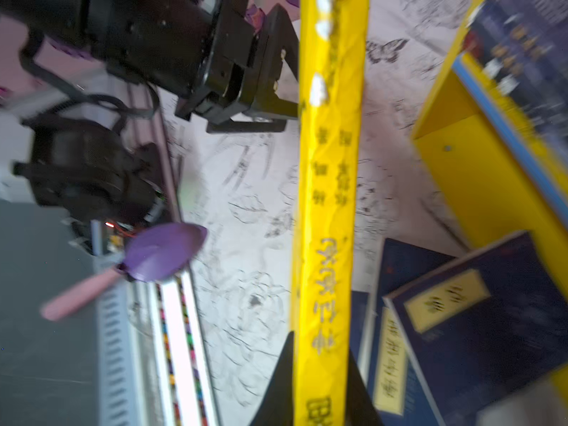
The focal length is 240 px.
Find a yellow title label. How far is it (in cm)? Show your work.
Pixel: (443, 300)
Endpoints: (410, 319), (482, 280)
Span in the image = √((482 - 410)² + (319 - 280)²) = 82 px
Real span ≈ 9.6 cm
Distance from the camera = focal length · real span / span in the image = 240 · 9.6 / 82 = 28.1 cm
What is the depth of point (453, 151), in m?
0.343
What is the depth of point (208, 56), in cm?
13.5
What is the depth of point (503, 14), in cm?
17.5
